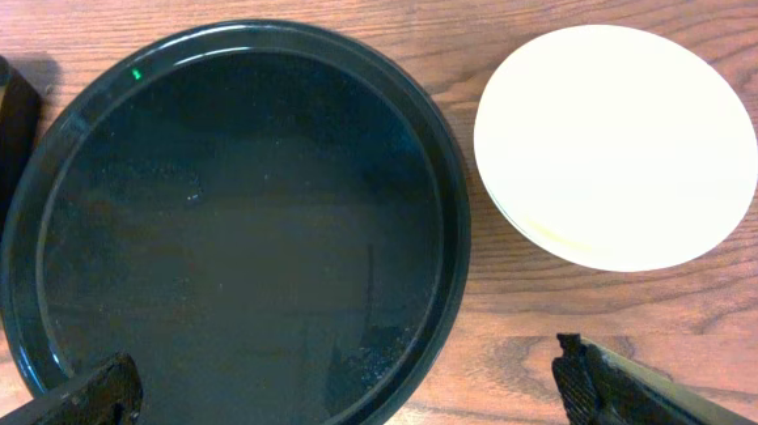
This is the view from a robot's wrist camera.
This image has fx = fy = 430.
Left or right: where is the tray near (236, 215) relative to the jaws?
left
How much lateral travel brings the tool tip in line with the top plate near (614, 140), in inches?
8.2 right
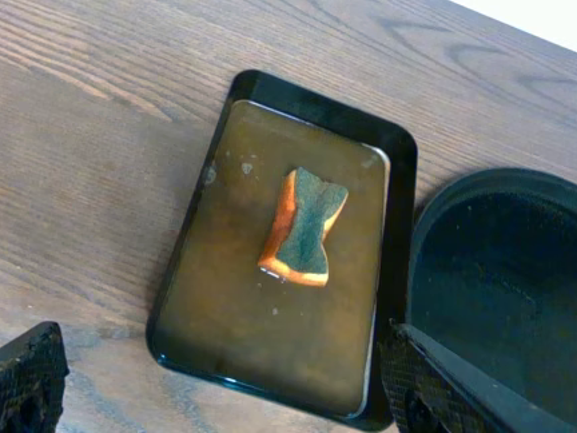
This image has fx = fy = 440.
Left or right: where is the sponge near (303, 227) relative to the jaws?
right
